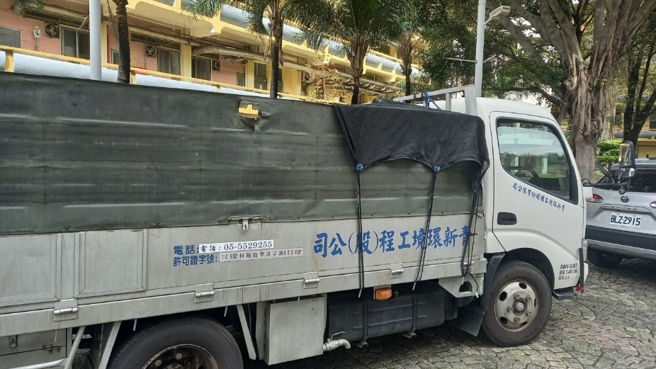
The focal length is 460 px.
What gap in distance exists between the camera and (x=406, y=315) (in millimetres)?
3873

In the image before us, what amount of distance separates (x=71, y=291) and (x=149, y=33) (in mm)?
15103

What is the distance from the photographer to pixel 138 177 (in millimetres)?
2650

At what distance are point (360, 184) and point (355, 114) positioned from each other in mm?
517

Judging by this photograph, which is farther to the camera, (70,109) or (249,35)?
(249,35)

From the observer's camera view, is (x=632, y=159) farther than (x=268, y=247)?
Yes

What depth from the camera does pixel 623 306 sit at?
5.85 m

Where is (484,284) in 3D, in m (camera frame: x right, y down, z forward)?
(1.41, 0.90, 4.11)

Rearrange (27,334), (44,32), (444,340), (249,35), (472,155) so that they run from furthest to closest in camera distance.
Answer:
(249,35) > (44,32) > (444,340) > (472,155) > (27,334)

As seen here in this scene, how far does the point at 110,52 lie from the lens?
587 inches

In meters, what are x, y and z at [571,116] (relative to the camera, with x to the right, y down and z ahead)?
(5.39, -1.51, 10.14)

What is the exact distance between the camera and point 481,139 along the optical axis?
3977 millimetres

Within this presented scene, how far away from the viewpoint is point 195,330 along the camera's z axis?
285 centimetres

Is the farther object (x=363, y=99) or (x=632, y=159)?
(x=363, y=99)

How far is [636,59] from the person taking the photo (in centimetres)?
1515

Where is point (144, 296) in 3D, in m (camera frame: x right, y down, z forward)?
(-1.05, 0.64, 2.63)

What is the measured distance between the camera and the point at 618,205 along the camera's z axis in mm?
6590

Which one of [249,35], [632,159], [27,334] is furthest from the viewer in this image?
[249,35]

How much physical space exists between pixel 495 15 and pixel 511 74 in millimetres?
5618

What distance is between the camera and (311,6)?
10.6m

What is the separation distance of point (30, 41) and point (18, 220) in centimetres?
1367

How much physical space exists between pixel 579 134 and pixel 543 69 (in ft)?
9.23

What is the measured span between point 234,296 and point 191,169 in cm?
84
